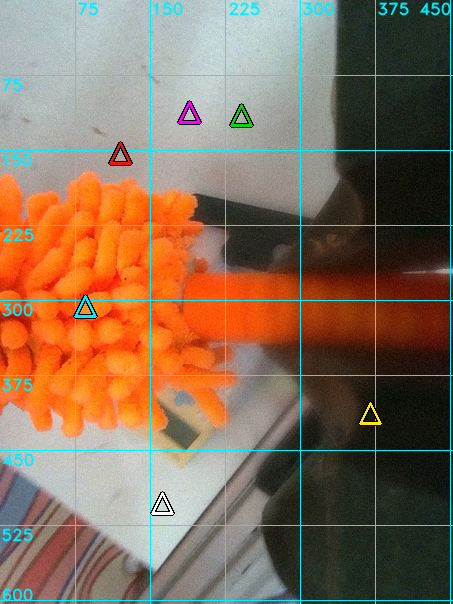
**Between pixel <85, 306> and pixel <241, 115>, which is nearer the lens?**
pixel <85, 306>

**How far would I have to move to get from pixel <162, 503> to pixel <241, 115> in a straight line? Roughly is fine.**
~13 in

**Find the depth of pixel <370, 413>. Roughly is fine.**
~2 in

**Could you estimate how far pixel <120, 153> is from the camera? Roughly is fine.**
~11 in

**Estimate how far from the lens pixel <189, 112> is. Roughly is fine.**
~10 in

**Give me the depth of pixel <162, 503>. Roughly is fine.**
~13 in

